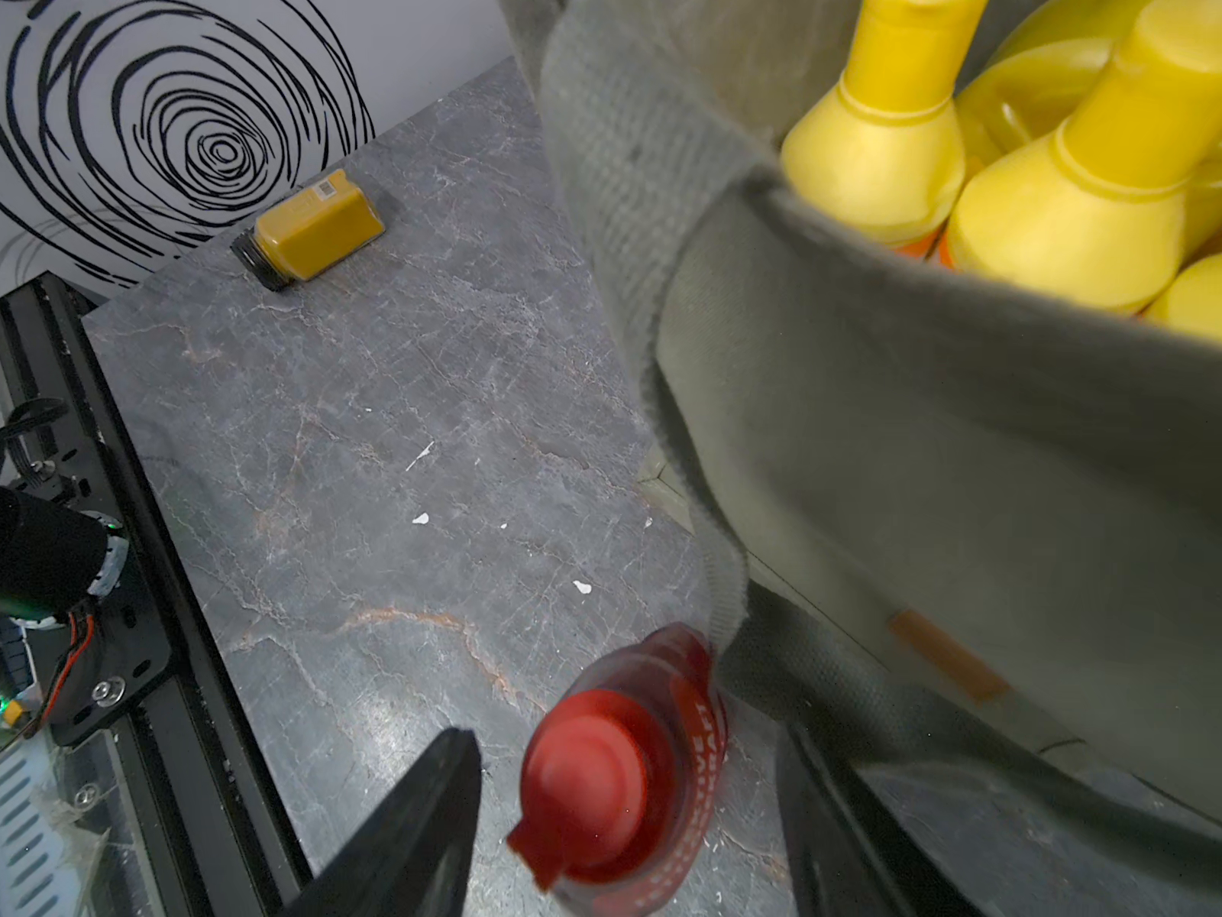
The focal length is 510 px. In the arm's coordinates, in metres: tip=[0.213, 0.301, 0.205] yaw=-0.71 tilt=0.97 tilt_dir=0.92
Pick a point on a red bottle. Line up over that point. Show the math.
Red bottle: at (621, 776)
Going straight down, the gripper lands at: (628, 748)
Gap right in the image ≈ -0.001 m
Gap up in the image ≈ -0.003 m
Image right, in the arm's axes = (cos(yaw), sin(yaw)) = (cos(-0.71), sin(-0.71)) = (0.758, -0.652)
Image up, in the arm's axes = (-sin(yaw), cos(yaw)) = (0.652, 0.758)
Move = gap right · image right + gap up · image up = -0.001 · (0.758, -0.652) + (-0.003) · (0.652, 0.758) = (-0.003, -0.002) m
Goal = tip + move = (0.213, 0.301) + (-0.003, -0.002) = (0.210, 0.299) m
Length of the move = √((-0.003)² + (-0.002)²) = 0.004 m
Lined up before moving (within 0.02 m)? 0.004 < 0.02, so yes
